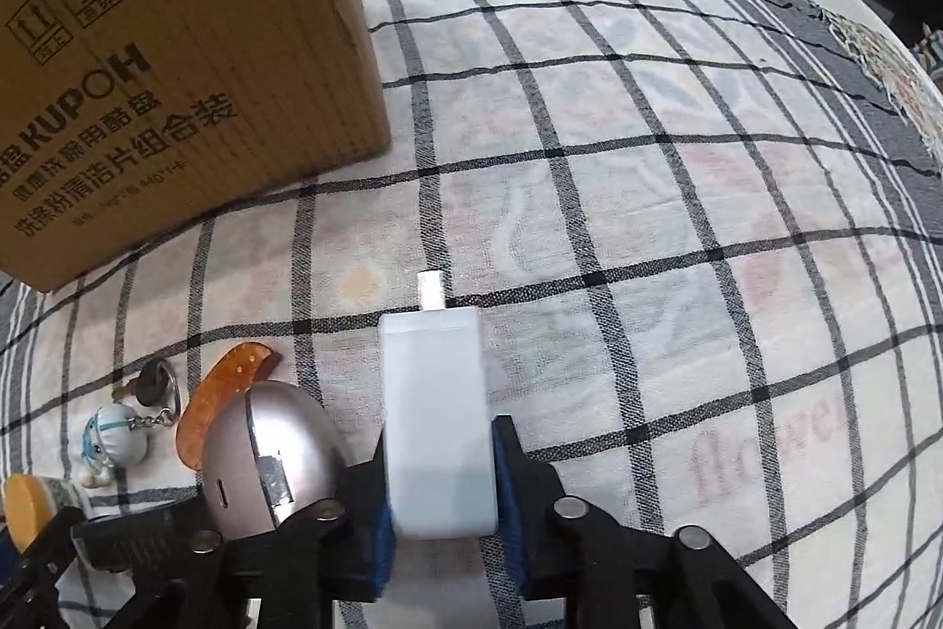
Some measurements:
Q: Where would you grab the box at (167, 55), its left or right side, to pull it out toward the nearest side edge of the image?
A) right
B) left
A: B) left
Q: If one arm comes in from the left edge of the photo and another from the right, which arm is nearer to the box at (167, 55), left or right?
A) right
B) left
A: B) left
